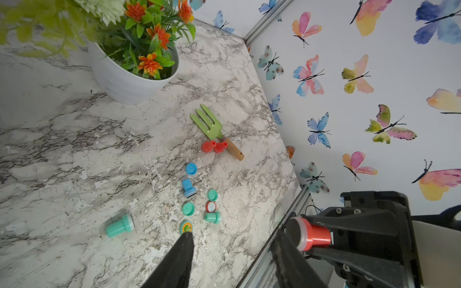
Compared with the fingertips, the teal cap at (212, 195) sits off to the side by 51 mm to the left.
The approach depth from the fingertips to the blue cap at (191, 168) is about 256 mm.
In the left-right direction, the blue cap at (191, 168) is displaced from the claw by 97 mm to the left.
Looking down the gripper's axis, the fingertips are behind the slim handle by 354 mm.
Looking down the gripper's axis, the fingertips are behind the teal cap at (212, 195) by 246 mm.
